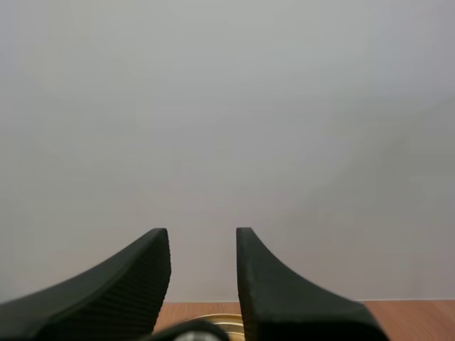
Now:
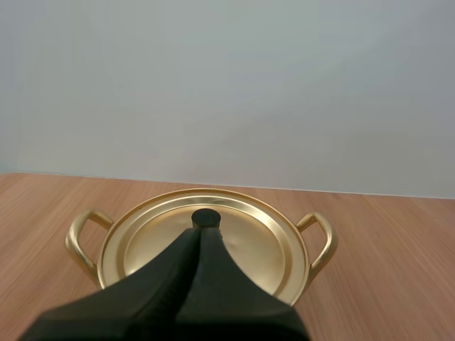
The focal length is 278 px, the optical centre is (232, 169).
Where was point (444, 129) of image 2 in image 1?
[444, 228]
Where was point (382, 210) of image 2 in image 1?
[405, 319]
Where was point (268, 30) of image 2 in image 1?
[264, 158]
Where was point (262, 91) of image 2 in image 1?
[265, 208]
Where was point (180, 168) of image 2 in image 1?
[193, 285]
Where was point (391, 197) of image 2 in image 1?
[411, 301]
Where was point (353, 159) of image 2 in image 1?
[362, 264]
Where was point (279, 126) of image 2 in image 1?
[284, 238]
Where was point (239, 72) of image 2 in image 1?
[243, 194]
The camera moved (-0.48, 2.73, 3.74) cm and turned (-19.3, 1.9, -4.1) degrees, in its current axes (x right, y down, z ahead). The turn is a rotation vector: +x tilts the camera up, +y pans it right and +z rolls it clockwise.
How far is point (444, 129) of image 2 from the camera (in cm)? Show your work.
Same point in image 1: (444, 228)
Lens distortion: small
With the camera's turn undone = (444, 228) rotated by (19.3, -1.9, 4.1) degrees = (424, 147)
Disparity in x = 424 - 444 = -20 px
Pixels from centre = 424 - 232 = 192 px
Depth = (focal length × move right - pixels from centre × move ahead) / disparity = (278 × (-0.48) - 192 × 3.74) / (-20) = (-133.44 - 718.08) / (-20) = -851.52 / (-20) = 42.6 cm
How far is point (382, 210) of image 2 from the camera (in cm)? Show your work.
Same point in image 1: (405, 319)
Lens distortion: small
With the camera's turn undone = (405, 319) rotated by (19.3, -1.9, 4.1) degrees = (367, 221)
Disparity in x = 367 - 382 = -15 px
Pixels from centre = 367 - 232 = 135 px
Depth = (focal length × move right - pixels from centre × move ahead) / disparity = (278 × (-0.48) - 135 × 3.74) / (-15) = (-133.44 - 504.9) / (-15) = -638.34 / (-15) = 42.6 cm
